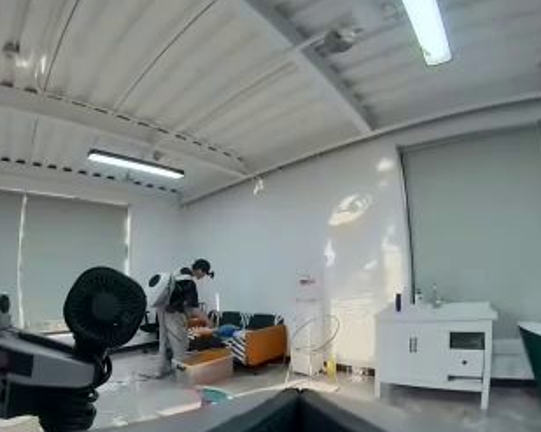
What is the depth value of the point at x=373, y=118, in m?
2.731
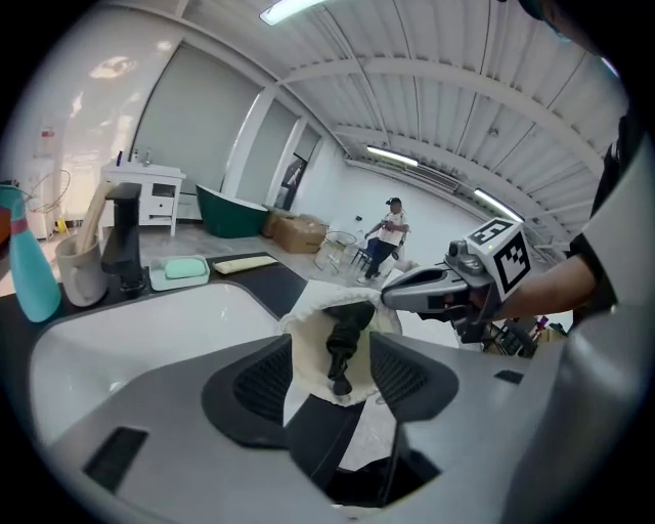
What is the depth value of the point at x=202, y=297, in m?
0.263
